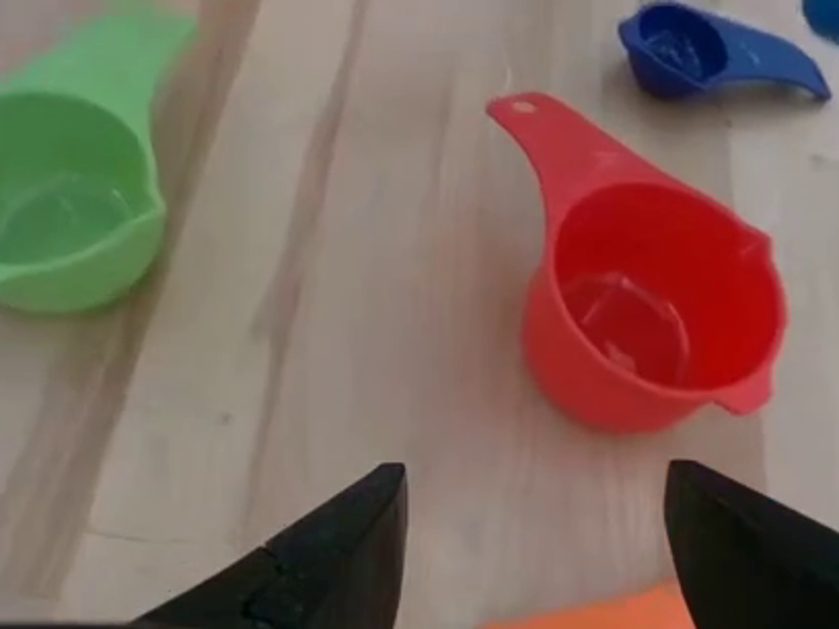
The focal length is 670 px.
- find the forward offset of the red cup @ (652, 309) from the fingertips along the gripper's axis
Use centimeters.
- Around 16.5 centimeters to go.
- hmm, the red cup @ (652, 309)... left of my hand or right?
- My answer: right.
